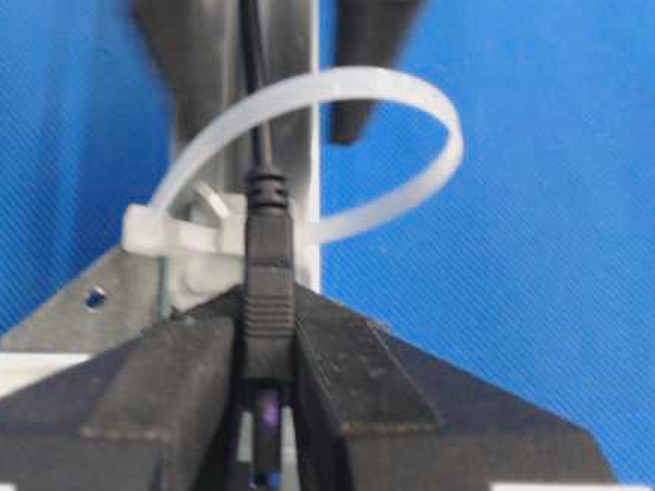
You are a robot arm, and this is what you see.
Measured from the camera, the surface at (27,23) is 8.9 in away.
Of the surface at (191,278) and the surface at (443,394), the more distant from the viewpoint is the surface at (191,278).
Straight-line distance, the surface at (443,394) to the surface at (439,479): 0.8 in.
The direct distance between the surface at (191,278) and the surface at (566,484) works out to 4.3 in.
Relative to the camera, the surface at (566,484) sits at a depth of 2.8 in.
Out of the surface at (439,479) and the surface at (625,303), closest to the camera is the surface at (439,479).
